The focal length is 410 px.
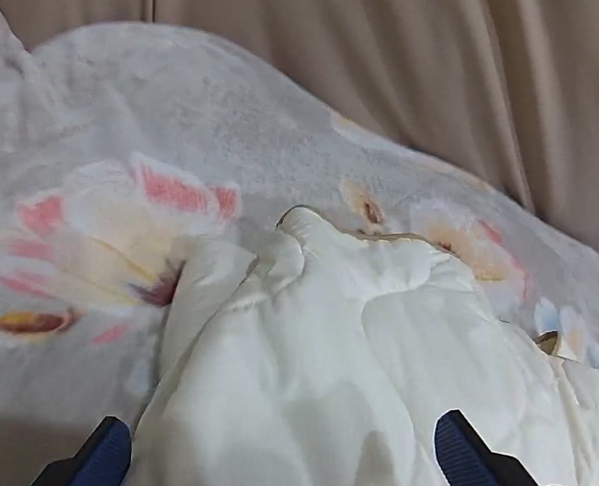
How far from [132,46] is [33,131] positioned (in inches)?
6.06

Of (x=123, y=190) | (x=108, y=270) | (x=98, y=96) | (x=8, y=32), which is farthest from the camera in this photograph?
(x=8, y=32)

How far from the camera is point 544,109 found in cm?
44.4

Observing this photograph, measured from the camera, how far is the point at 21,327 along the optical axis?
0.187 m

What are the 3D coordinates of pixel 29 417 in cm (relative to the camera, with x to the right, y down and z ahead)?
(-13.2, 8.1, 15.2)

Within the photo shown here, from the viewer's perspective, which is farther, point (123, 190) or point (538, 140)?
point (538, 140)

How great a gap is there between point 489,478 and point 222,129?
374mm

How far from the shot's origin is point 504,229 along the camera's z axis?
1.527 ft

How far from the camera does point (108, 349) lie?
0.203 metres

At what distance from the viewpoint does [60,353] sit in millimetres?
188

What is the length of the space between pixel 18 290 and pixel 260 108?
31.4cm

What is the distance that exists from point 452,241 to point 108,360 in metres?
0.339

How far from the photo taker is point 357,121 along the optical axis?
0.516 meters

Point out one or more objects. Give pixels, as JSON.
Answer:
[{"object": "white quilted garment", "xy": [347, 400]}]

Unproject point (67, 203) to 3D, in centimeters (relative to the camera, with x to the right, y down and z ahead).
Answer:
(-17.1, -3.5, 26.8)

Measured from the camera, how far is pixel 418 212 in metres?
0.415

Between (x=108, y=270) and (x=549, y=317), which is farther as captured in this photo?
(x=549, y=317)

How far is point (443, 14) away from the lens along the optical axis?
38.8cm
